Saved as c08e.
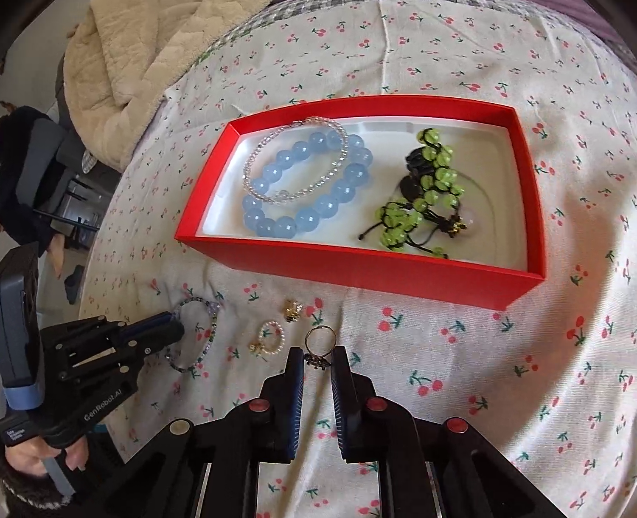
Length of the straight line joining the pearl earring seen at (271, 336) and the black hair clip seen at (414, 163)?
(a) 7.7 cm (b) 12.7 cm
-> (b)
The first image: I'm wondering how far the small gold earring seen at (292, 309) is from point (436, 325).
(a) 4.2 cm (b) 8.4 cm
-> (b)
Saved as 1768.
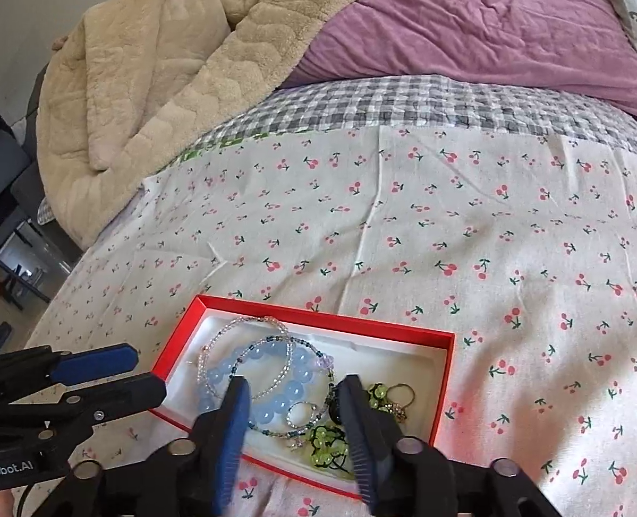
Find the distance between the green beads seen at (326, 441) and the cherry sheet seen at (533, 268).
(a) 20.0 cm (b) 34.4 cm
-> (a)
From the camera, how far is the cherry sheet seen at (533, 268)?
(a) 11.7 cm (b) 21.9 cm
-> (b)
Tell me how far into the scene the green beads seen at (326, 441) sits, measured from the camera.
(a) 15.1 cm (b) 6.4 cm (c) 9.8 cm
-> (a)
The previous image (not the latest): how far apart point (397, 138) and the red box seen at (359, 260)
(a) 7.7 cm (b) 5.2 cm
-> (a)
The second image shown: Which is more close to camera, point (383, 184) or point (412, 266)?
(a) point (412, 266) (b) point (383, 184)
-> (a)
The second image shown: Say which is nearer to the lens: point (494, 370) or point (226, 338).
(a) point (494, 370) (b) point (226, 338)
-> (a)
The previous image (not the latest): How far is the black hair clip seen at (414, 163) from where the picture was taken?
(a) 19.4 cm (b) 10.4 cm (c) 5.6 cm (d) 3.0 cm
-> (b)
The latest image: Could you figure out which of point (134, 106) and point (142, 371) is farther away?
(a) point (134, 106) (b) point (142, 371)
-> (a)
